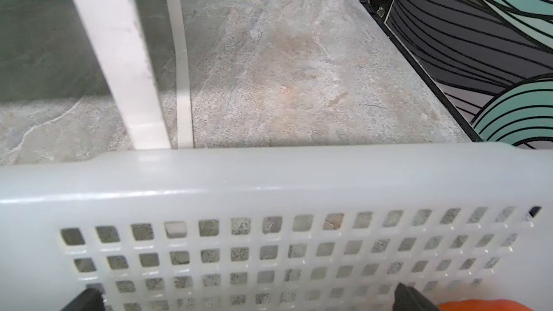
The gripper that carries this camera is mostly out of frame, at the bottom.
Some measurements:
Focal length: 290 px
the white basket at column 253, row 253 left-right offset from the fingertips (mm): right 4
the white basket ahead of fingertips along the gripper's axis (mm): 12
